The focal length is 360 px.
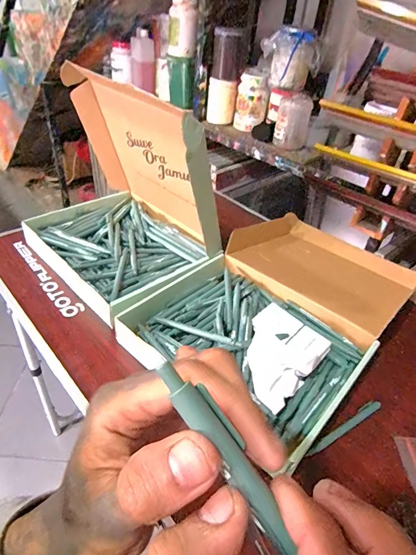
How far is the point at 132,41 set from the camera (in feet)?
4.230

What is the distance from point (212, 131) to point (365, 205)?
57.7 cm

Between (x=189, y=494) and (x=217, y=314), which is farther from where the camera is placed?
(x=217, y=314)

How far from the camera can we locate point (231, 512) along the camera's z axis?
4.62 inches

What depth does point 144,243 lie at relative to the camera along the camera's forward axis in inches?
27.42

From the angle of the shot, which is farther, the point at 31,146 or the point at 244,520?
the point at 31,146

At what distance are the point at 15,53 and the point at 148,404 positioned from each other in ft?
6.154

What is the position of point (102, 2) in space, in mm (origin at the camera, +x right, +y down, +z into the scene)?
(-329, -854, 1110)

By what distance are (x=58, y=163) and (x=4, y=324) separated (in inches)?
37.72

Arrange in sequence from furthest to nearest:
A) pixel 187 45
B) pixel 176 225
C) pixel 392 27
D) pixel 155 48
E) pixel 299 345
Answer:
pixel 155 48
pixel 187 45
pixel 392 27
pixel 176 225
pixel 299 345

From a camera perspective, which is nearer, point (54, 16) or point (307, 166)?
point (307, 166)

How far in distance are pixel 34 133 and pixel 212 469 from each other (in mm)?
2092

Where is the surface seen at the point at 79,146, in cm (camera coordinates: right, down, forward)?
(-66.3, -67.7, 183.8)

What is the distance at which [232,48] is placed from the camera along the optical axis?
108.7cm

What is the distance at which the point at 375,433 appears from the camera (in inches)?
18.42

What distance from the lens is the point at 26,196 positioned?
2.092m

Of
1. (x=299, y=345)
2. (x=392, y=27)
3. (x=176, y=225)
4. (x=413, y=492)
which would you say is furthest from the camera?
(x=392, y=27)

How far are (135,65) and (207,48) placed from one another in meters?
0.371

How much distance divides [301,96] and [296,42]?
127 millimetres

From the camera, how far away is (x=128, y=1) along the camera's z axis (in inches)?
45.33

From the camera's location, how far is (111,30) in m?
1.280

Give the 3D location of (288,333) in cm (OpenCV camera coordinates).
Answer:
(12.2, 8.4, 54.2)

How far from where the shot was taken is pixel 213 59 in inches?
42.64
